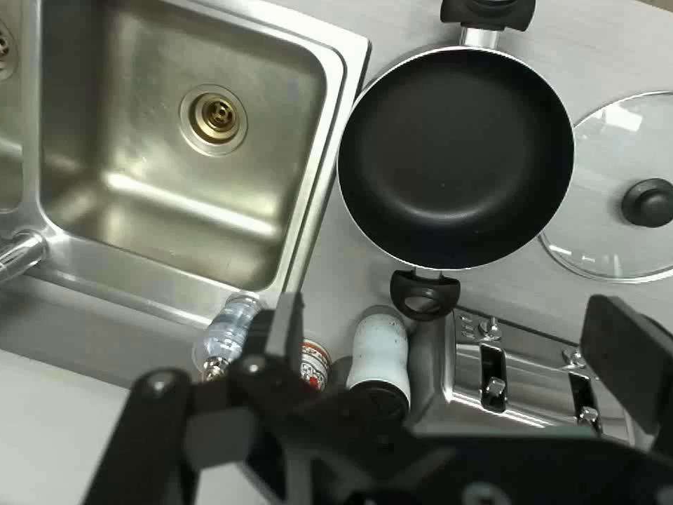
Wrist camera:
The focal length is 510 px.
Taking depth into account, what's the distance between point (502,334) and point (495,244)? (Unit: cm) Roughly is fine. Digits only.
15
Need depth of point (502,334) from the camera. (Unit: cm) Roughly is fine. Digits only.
71
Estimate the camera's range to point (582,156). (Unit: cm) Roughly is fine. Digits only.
62
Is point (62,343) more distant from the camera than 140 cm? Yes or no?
No
